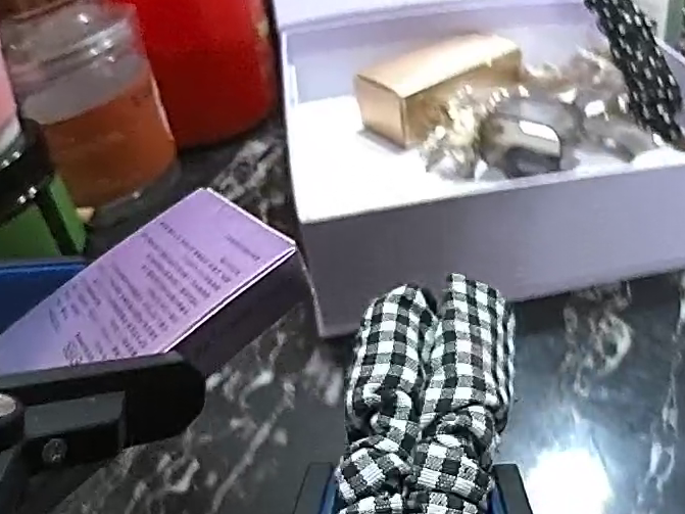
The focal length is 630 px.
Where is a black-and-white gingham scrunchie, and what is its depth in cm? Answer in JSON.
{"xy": [428, 390], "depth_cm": 12.4}
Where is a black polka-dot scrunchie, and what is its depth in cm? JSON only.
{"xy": [632, 44], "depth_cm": 29.7}
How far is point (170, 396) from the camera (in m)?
0.121
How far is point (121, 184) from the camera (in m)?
0.324
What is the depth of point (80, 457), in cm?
9.8
